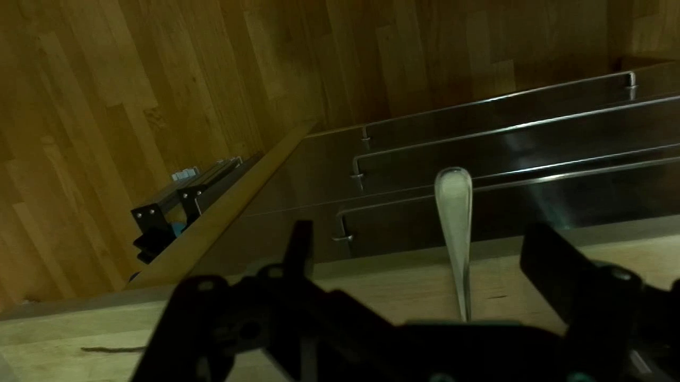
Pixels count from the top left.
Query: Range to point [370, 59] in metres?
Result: about 1.06 m
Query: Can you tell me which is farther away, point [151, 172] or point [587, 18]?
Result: point [151, 172]
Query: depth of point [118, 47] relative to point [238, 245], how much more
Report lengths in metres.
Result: about 0.72 m
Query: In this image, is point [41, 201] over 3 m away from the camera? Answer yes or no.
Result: no
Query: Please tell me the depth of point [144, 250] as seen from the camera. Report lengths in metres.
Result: about 1.03 m
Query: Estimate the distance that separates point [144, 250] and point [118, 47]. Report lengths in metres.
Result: about 0.60 m
